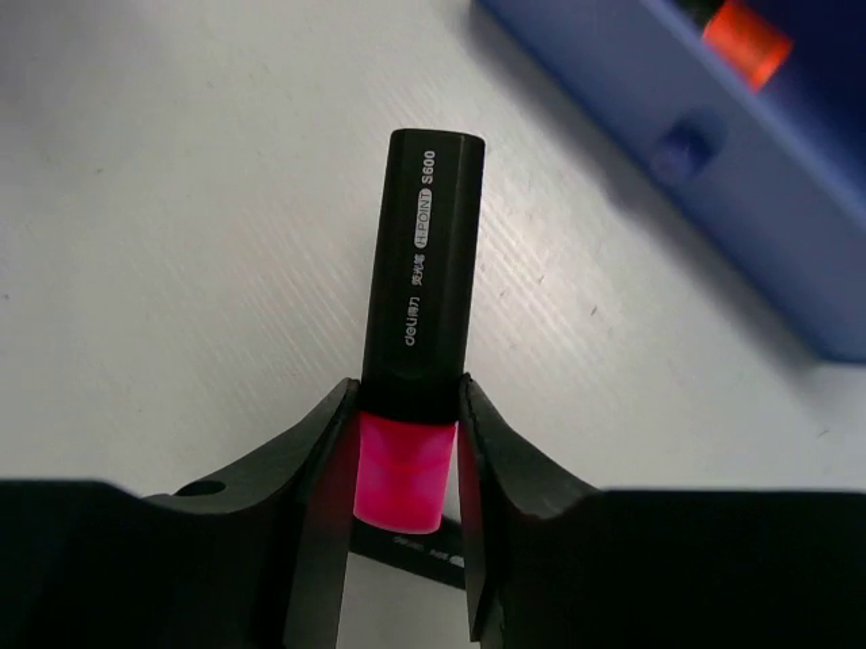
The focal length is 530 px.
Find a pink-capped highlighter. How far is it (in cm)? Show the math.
Location: (430, 199)
Endpoints: (395, 530), (438, 131)
Span in the image = √((438 − 395)² + (530 − 131)²) = 401 px
Physical span ≈ 10.2 cm
Distance from the camera = focal length × physical span ÷ span in the image = 530 × 10.2 ÷ 401 = 13.5 cm
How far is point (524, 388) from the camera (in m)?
0.230
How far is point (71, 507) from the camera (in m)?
0.033
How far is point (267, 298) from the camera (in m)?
0.232
